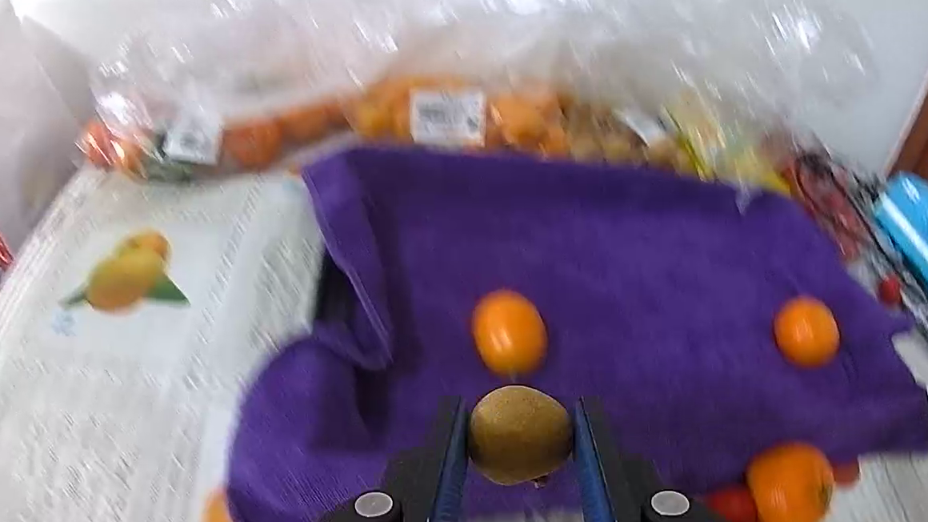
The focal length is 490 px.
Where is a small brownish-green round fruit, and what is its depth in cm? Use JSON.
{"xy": [520, 431], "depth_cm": 10.7}
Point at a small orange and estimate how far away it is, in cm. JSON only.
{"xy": [805, 323], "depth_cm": 25.4}
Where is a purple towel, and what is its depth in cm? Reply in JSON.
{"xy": [658, 287], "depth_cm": 29.1}
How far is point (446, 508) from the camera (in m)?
0.080
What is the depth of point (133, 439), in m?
0.159
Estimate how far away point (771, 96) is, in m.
0.240
